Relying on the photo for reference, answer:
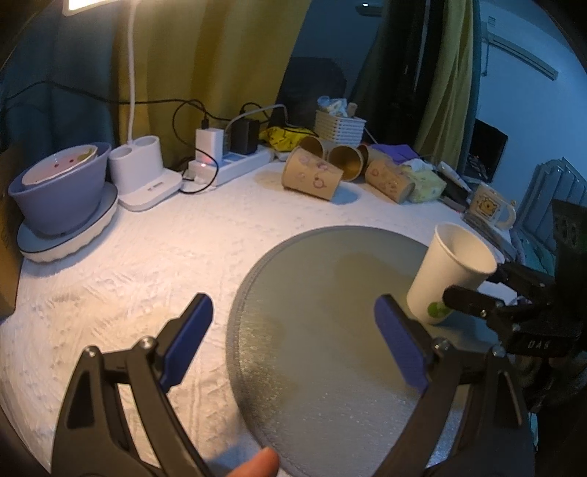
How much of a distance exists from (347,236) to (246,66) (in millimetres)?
342

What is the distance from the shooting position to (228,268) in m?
0.208

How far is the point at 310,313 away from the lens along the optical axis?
18.1 centimetres

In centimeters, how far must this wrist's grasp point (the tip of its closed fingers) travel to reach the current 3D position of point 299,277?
8.2

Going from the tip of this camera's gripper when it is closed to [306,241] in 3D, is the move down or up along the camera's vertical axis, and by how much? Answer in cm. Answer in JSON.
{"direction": "up", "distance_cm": 3.1}

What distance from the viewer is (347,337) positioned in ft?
0.544

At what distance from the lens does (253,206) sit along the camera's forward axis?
1.005ft

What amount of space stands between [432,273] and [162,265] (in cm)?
24.7

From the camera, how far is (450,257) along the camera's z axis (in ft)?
0.460

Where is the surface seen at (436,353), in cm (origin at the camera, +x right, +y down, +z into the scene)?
(5.6, 4.5, 6.6)

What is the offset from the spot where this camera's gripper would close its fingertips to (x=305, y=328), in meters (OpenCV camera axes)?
(0.011, 0.037, 0.037)

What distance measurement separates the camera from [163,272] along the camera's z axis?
7.28 inches

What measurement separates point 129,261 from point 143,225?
6.4cm

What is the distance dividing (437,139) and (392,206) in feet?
2.874

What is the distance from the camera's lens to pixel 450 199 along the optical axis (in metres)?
0.443

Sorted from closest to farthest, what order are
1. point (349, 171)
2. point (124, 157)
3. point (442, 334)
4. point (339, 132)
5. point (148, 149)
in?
1. point (442, 334)
2. point (124, 157)
3. point (148, 149)
4. point (349, 171)
5. point (339, 132)

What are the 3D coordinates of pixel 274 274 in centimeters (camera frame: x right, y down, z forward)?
(-1.6, 3.4, 21.0)

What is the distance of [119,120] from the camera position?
21.9cm

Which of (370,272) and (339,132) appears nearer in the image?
(370,272)

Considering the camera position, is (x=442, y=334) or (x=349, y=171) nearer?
(x=442, y=334)

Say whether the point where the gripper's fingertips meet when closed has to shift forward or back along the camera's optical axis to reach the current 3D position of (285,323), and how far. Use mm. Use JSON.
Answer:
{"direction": "forward", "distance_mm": 38}

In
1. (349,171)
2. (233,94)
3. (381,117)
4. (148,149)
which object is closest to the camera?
(148,149)

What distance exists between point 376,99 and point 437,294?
1.177 metres

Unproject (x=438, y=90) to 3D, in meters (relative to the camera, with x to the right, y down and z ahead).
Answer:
(0.715, -0.727, 0.744)

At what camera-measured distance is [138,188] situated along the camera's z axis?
270 millimetres

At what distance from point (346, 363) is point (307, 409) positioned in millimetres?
48
